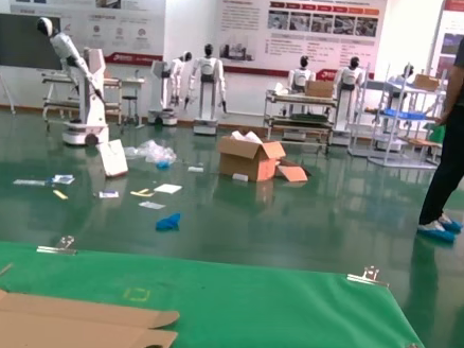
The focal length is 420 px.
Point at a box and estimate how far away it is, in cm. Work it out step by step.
Location: (248, 158)
Opposite edges: (220, 157), (275, 162)
Apparent size = sqrt((275 - 220)^2 + (162 - 157)^2) = 55 px
Physical size ≈ 59.4 cm
Distance from the camera = focal length * physical size / apparent size = 420 * 59.4 / 55 = 453.6 cm
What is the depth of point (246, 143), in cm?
424.2
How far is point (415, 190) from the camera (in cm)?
453.5
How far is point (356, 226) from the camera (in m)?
3.349
